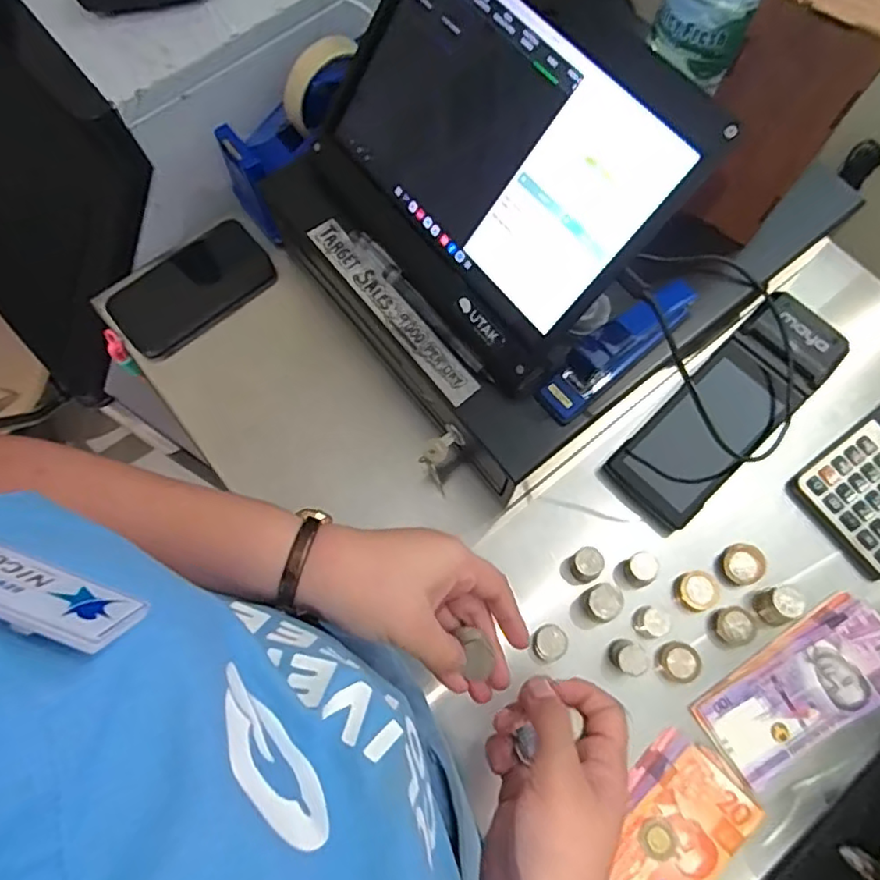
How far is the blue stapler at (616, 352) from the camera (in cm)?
43.8
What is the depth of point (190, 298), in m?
0.574
